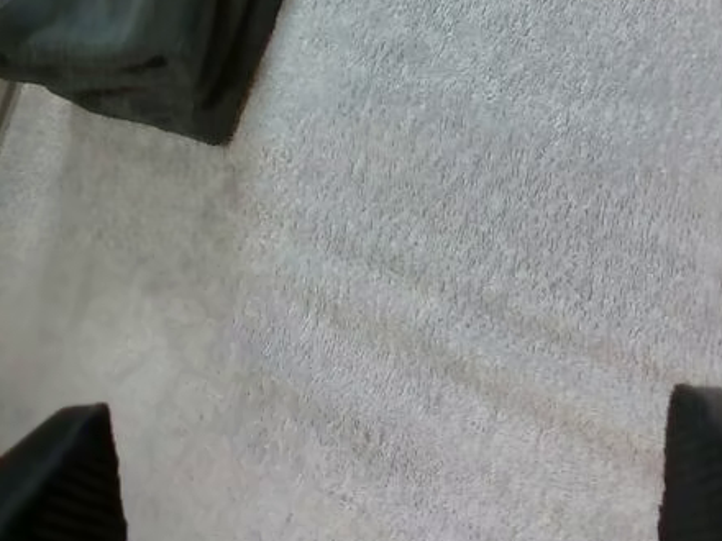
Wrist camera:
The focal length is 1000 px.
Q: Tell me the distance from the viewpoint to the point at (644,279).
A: 15.2 inches
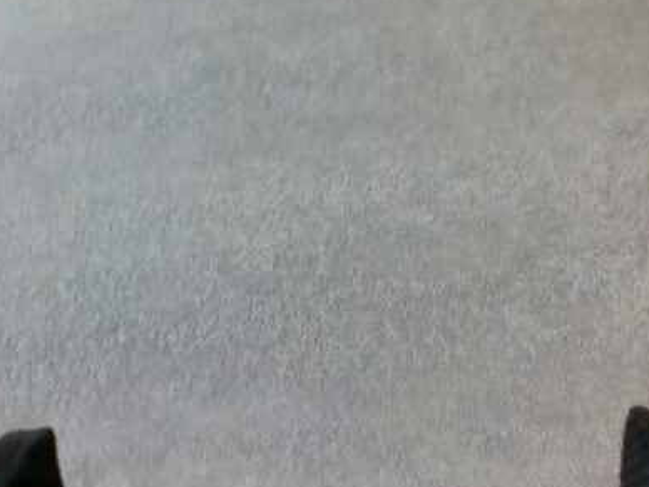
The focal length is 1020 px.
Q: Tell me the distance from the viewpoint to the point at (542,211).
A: 18.0 inches
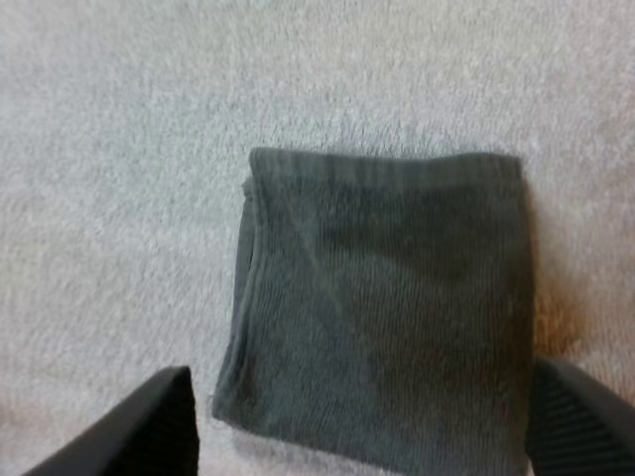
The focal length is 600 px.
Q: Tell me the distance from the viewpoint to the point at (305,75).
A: 12.7 inches
